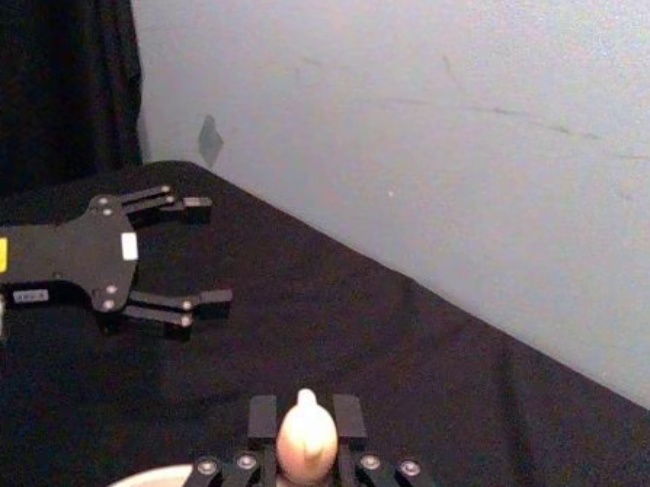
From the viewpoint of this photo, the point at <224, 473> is 0.130 m away.
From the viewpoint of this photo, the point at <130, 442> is 0.367 m away.
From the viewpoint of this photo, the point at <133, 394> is 0.407 m away.
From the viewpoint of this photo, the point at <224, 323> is 0.488 m away.
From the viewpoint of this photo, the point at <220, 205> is 0.707 m away.
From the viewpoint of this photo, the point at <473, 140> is 0.472 m away.
